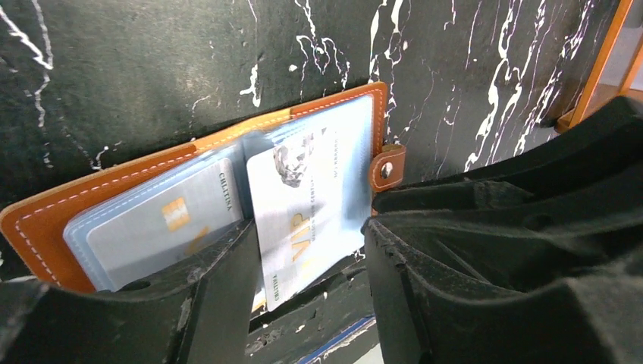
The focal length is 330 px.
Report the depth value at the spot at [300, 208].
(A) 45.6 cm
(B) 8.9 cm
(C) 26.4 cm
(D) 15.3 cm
D
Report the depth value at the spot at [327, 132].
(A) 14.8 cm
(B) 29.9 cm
A
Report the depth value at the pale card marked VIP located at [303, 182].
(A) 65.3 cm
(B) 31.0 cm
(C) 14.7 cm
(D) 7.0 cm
C
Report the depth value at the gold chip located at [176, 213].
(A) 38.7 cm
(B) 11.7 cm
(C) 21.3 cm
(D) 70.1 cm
B
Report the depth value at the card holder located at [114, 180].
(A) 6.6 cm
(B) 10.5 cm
B
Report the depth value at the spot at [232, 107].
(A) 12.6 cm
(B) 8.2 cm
A
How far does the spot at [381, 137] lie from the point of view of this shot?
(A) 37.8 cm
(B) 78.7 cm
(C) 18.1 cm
C
